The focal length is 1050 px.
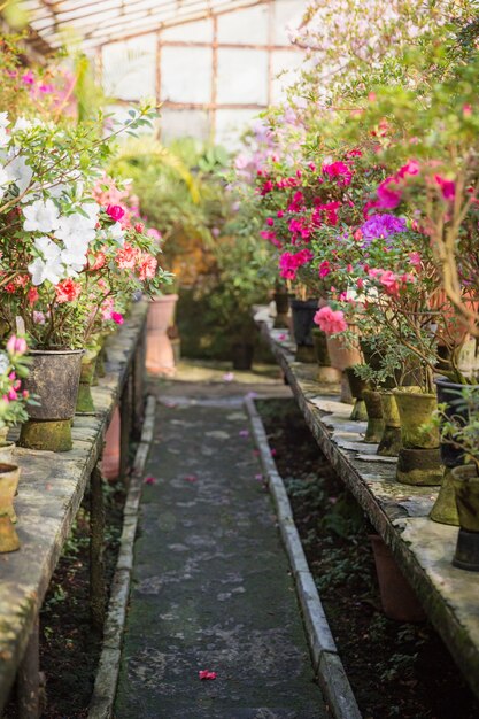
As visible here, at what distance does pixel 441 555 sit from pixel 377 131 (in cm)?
211

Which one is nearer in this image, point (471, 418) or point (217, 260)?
point (471, 418)

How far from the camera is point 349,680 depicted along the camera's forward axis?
4102 millimetres

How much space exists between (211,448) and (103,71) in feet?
19.1

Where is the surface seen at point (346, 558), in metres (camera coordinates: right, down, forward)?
(0.56, 1.04, 5.51)

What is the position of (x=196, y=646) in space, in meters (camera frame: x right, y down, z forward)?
(-0.18, 1.23, 4.51)

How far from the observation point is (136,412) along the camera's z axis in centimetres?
887

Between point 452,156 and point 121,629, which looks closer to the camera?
point 452,156

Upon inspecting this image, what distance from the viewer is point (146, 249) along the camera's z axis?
4.13 meters

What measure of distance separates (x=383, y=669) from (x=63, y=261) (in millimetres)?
2064

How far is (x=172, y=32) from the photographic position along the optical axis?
12.7 m

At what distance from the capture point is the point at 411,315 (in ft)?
11.9

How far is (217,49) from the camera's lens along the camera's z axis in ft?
42.0

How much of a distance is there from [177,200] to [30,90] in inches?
200

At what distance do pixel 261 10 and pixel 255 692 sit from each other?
33.9ft

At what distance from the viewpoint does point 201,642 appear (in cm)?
455

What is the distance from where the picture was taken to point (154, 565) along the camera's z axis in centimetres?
552

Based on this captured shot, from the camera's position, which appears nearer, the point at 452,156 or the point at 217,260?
the point at 452,156

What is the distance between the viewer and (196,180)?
12359mm

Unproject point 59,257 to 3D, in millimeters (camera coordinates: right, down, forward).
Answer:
(-571, -322, 3336)

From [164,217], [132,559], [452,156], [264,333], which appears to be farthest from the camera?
[164,217]

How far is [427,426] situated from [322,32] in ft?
12.8

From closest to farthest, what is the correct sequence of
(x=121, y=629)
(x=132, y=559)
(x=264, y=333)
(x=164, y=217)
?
(x=121, y=629) < (x=132, y=559) < (x=264, y=333) < (x=164, y=217)
